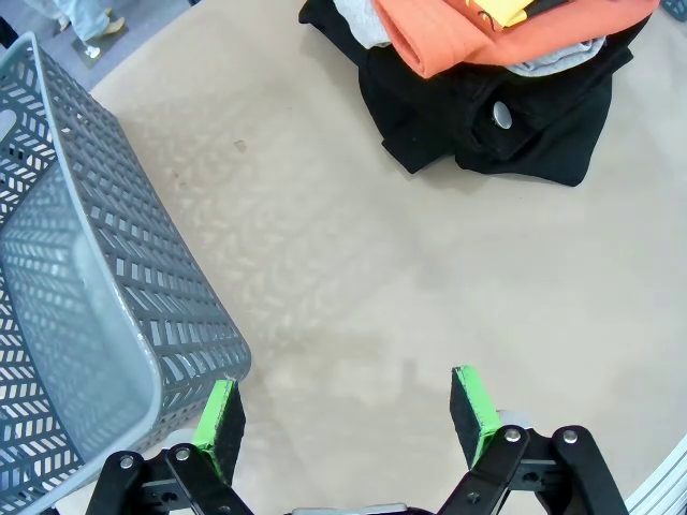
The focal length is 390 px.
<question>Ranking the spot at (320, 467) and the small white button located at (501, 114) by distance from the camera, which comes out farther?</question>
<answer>The spot at (320, 467).</answer>
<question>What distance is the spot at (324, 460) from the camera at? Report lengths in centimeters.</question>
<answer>Approx. 23.8 cm.</answer>
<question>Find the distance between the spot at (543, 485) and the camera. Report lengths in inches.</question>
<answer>Approx. 3.3 in.</answer>
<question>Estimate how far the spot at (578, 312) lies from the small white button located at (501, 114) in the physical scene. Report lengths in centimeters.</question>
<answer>Approx. 14.3 cm.</answer>
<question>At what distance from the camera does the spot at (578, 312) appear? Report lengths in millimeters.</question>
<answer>Approx. 230 mm.</answer>
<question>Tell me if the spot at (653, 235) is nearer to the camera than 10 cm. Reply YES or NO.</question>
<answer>NO.</answer>
